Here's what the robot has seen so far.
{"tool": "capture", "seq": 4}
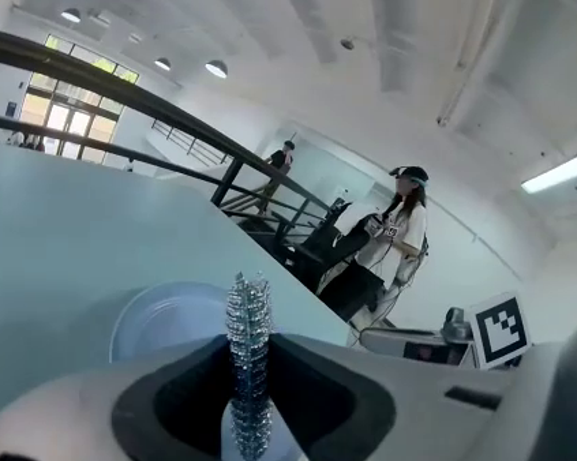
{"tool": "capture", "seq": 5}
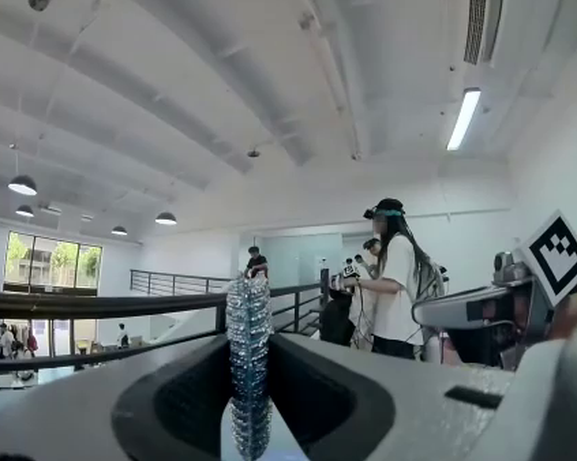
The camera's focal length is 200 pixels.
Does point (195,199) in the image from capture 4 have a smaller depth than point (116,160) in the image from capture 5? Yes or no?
yes
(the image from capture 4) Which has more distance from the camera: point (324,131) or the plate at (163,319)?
point (324,131)
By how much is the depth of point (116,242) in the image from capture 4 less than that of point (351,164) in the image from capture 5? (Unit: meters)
3.90
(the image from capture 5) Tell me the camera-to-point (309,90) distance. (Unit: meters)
2.71
